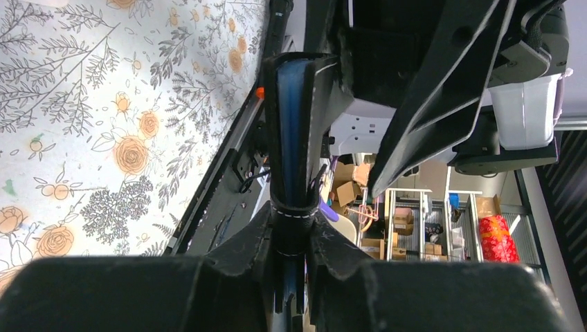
As for the point at (557, 114) and the point at (517, 250), the farther away is the point at (517, 250).
The point at (26, 192) lies at roughly 23 cm from the camera.
In camera coordinates, the point at (555, 21) has a depth of 22 cm.
The point at (208, 52) appears at a camera distance of 43 cm.
Measured from the camera, the point at (298, 134) is 9 cm away.
